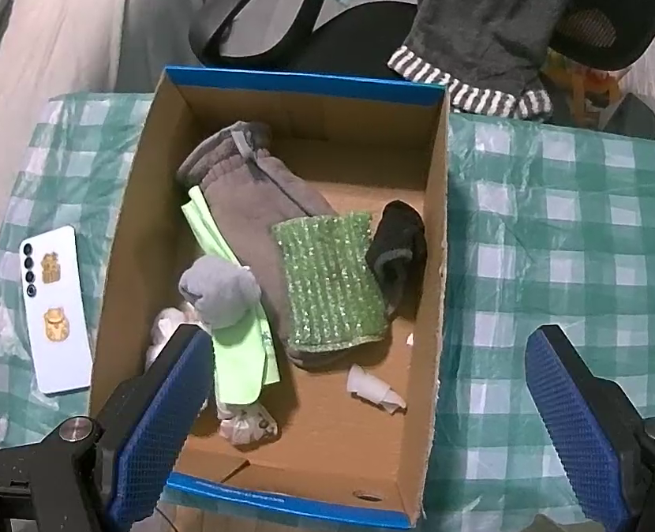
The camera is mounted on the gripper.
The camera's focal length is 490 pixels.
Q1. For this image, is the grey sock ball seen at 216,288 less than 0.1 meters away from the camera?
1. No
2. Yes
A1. 1

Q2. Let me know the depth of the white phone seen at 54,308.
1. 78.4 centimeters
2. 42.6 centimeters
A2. 2

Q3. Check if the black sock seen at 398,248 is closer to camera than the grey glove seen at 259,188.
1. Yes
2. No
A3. 1

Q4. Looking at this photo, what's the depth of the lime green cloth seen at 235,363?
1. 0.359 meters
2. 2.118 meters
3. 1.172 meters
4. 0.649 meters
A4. 1

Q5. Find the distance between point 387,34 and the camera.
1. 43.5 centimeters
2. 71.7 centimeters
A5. 2

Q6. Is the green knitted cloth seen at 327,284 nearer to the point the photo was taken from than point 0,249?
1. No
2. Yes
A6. 2

